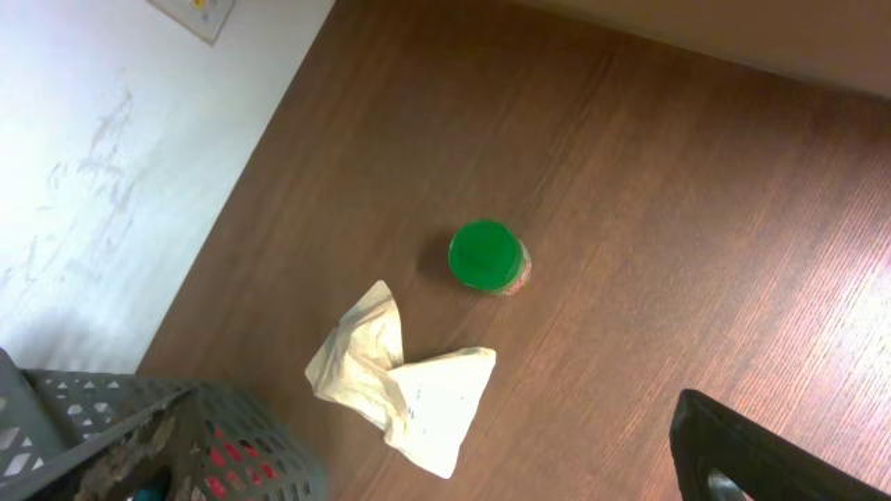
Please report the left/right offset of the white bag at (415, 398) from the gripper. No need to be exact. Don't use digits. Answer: Left: three centimetres.
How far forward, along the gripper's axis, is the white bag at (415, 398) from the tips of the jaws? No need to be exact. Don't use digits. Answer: Twenty-eight centimetres.
